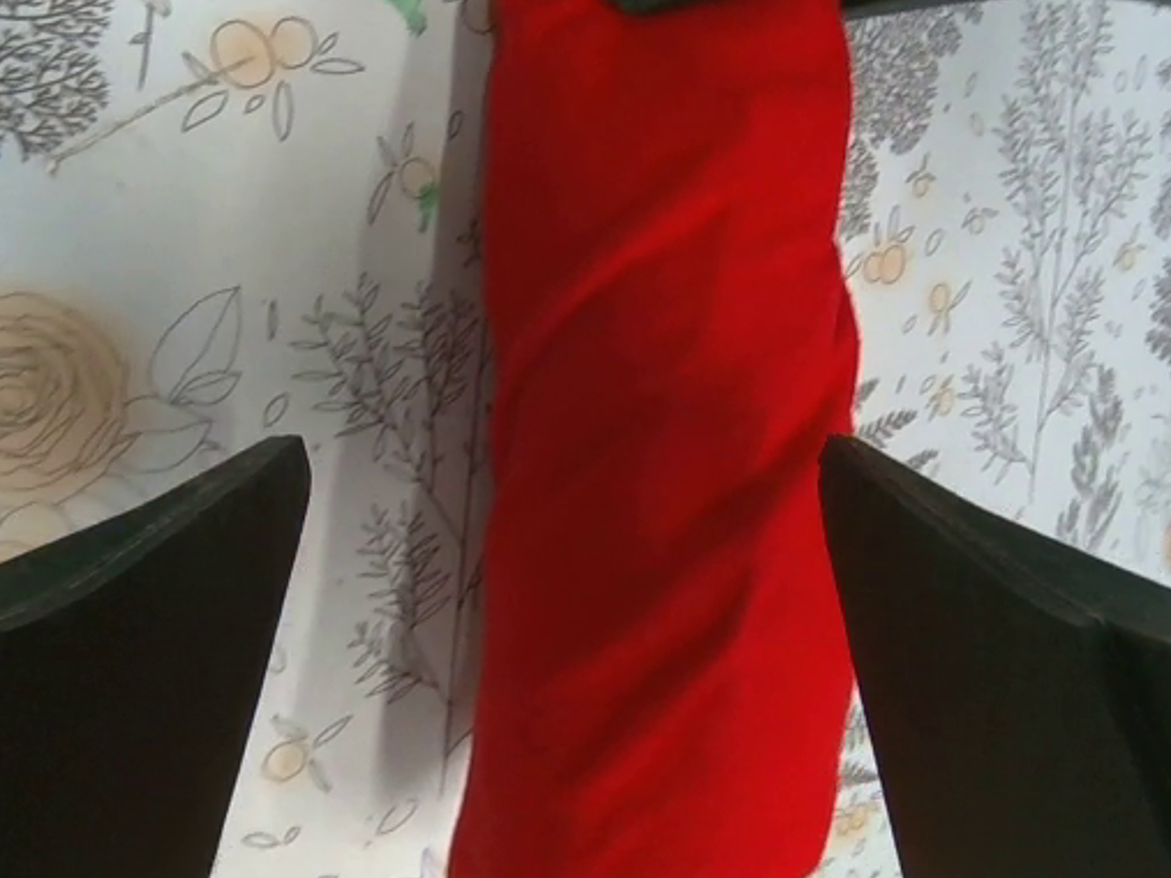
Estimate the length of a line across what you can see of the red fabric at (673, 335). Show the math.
Physical size ≈ 6.9 cm
Edge pixels: (492, 326), (854, 344)
Apparent size = √((854 - 492)² + (344 - 326)²) = 362 px
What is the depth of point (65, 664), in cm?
7.9
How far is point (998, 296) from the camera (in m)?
0.290
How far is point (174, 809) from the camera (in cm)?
10.1
